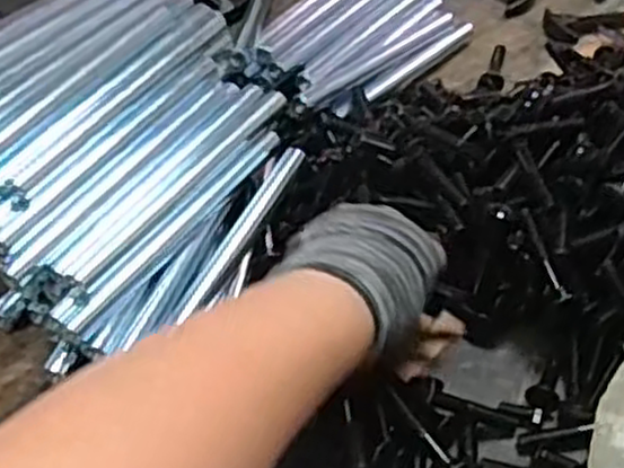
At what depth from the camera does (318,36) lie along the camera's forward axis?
683 millimetres

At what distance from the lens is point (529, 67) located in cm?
71.3

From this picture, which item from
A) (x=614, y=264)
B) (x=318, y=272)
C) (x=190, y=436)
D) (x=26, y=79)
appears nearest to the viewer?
(x=190, y=436)

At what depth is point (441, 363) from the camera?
0.508 metres

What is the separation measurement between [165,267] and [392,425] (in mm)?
158

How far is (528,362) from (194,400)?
0.265 meters

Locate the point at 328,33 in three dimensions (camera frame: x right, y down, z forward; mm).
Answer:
(15, -156, 688)

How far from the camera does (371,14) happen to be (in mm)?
712

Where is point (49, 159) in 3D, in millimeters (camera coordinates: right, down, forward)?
(-143, -41, 505)

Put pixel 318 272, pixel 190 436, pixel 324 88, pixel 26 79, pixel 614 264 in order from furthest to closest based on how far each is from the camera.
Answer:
pixel 324 88
pixel 26 79
pixel 614 264
pixel 318 272
pixel 190 436

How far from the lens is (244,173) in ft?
1.792

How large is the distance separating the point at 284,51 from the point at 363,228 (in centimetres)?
27.2

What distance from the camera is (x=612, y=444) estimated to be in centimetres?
31.6

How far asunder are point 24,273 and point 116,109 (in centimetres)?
11.3

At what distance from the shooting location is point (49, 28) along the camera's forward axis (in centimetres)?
55.8

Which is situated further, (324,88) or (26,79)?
(324,88)

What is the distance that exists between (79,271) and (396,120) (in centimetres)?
22.7

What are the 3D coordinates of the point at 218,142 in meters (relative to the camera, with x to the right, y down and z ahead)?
(-0.055, -0.056, 0.547)

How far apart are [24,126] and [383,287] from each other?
0.769 ft

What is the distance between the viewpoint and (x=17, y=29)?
0.555 meters

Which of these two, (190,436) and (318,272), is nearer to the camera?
(190,436)

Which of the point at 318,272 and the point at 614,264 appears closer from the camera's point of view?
the point at 318,272

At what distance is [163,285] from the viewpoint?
504 millimetres
